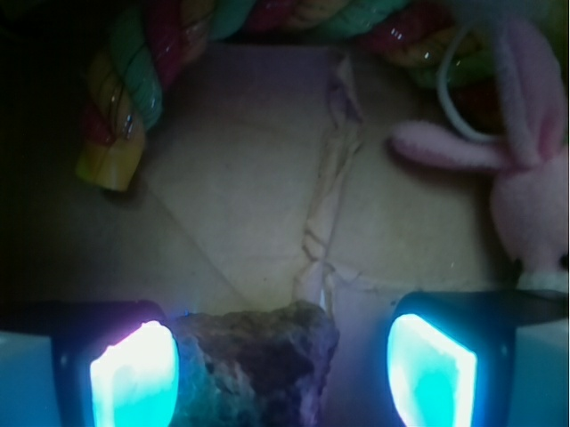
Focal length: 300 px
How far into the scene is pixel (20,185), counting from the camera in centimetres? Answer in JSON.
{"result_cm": 8.5}
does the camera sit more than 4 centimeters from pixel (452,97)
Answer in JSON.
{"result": true}
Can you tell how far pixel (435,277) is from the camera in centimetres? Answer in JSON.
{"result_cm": 8.2}
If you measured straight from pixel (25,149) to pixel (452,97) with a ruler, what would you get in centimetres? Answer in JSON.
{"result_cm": 12.7}
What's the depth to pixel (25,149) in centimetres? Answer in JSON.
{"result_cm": 8.6}
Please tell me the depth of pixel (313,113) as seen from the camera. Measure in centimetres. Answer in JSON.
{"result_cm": 8.5}
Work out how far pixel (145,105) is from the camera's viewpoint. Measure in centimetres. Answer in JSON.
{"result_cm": 7.2}
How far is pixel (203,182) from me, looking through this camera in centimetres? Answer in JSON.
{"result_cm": 8.5}
